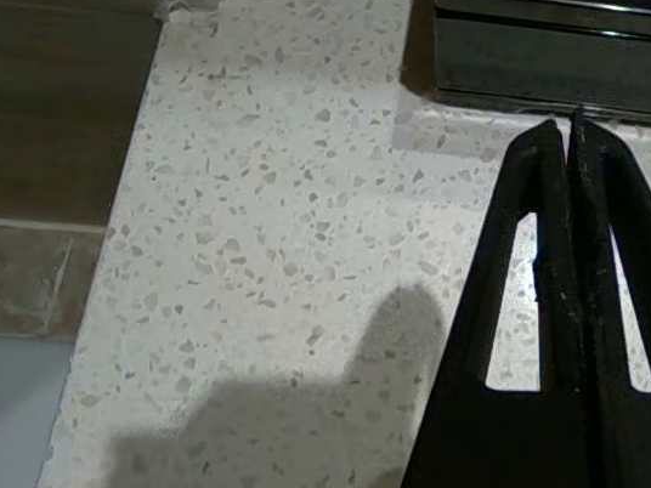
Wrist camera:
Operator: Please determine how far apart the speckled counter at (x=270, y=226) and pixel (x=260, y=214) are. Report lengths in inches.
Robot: approximately 0.2 in
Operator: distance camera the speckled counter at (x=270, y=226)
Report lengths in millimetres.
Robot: approximately 268 mm
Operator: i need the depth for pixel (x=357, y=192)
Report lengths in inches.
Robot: approximately 10.6 in
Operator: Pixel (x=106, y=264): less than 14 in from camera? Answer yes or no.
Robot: yes
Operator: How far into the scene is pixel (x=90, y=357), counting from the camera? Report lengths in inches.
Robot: approximately 10.2 in
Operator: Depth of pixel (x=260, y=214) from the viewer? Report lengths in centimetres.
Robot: approximately 27.0 cm
